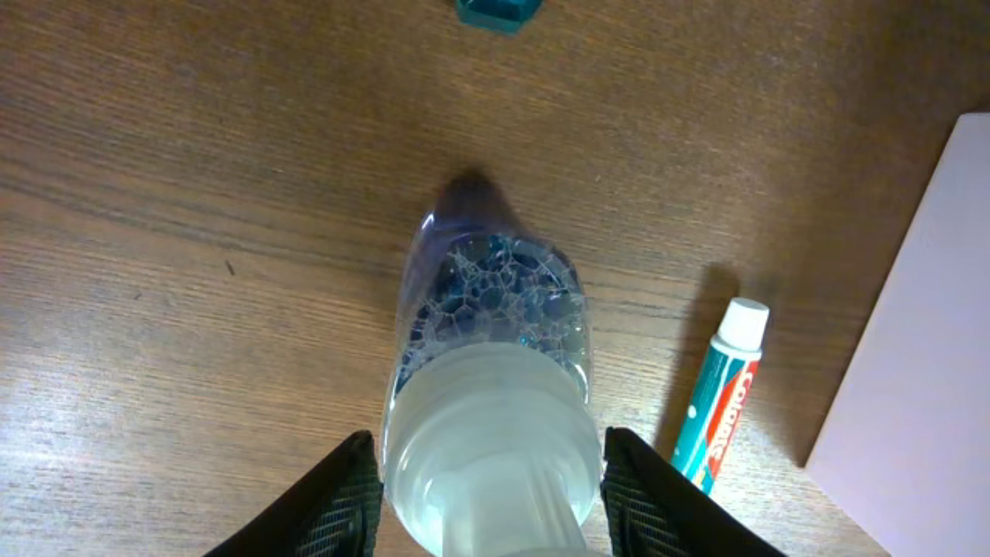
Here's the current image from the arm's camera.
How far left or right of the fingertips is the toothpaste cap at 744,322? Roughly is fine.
right 0.11 m
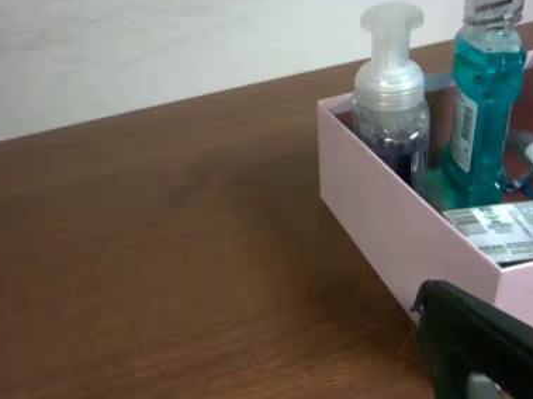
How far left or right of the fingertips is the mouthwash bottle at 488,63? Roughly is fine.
right 0.18 m
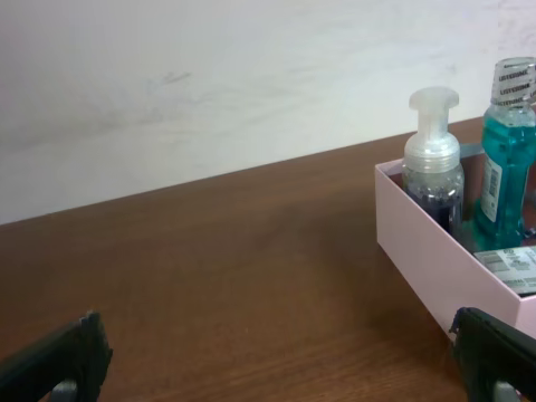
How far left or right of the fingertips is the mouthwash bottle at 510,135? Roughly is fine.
right 0.18 m
